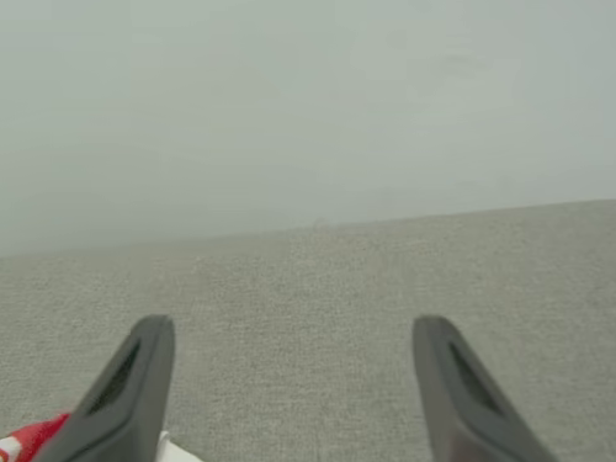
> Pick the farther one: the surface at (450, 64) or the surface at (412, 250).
The surface at (450, 64).
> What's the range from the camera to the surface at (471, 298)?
Around 14.2 in.
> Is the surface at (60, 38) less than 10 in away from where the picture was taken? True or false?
False.
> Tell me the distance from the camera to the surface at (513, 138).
Around 24.5 in.
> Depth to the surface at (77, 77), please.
Around 23.2 in.
